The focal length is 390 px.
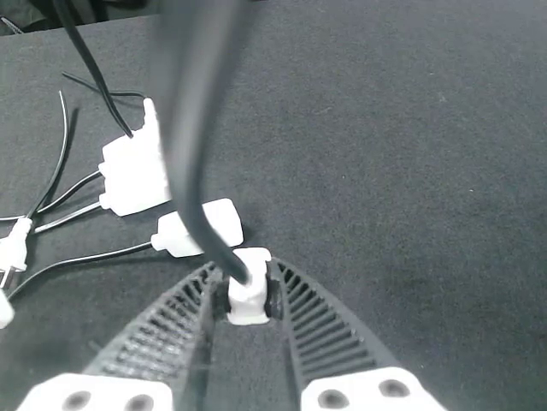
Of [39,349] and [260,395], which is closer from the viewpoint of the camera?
[260,395]

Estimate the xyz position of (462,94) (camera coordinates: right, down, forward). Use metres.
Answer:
(0.138, -0.074, 0.276)

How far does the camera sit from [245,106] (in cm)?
29.6

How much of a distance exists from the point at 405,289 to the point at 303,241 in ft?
0.21

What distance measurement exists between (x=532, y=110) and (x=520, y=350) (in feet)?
0.52

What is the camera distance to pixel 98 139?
298 mm

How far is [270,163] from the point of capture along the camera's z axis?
269 millimetres

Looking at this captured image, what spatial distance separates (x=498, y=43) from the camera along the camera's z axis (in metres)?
0.29

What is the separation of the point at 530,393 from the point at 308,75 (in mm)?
243

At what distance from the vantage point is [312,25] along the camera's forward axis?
12.92 inches

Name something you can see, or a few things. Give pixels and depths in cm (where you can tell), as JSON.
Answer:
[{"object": "free socket", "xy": [224, 222], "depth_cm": 24.2}, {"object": "small white plug", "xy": [249, 298]}]

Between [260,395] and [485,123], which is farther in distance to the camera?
[485,123]

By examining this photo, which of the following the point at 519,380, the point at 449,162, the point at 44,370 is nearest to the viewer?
the point at 519,380

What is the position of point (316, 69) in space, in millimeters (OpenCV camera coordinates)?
(38, -101, 305)

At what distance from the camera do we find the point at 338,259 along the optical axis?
0.23m

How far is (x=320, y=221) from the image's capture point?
0.803 feet

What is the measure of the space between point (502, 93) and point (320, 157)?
0.443 feet

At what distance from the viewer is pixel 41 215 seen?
0.27 meters
